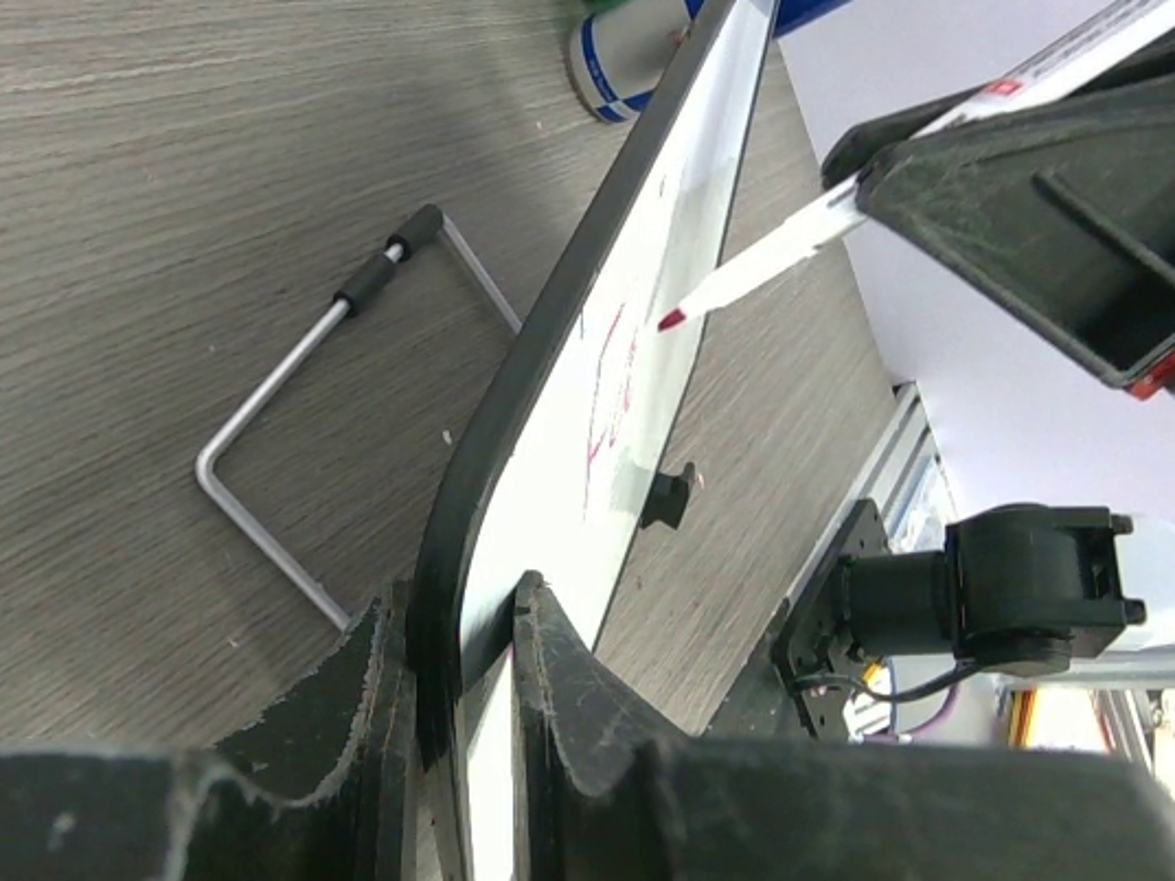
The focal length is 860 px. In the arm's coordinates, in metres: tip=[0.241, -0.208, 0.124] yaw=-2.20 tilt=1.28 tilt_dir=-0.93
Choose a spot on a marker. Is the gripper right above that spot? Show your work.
Marker: at (1143, 18)
Spot straight below the gripper: (163, 650)
Gap right in the picture: about 0.089 m
Gap up in the picture: about 0.114 m
Picture right, in the arm's axes = (cos(yaw), sin(yaw)) = (cos(-2.20), sin(-2.20)) = (-0.589, -0.808)
Picture up, in the arm's axes = (-sin(yaw), cos(yaw)) = (0.808, -0.589)
Move = gap right * picture right + gap up * picture up = 0.089 * (-0.589, -0.808) + 0.114 * (0.808, -0.589) = (0.040, -0.139) m
Goal = tip + move = (0.241, -0.208) + (0.040, -0.139) = (0.281, -0.347) m
Length of the move = sqrt(0.040^2 + (-0.139)^2) = 0.145 m
Lined up (within 0.02 m)? 0.145 >= 0.02, so no
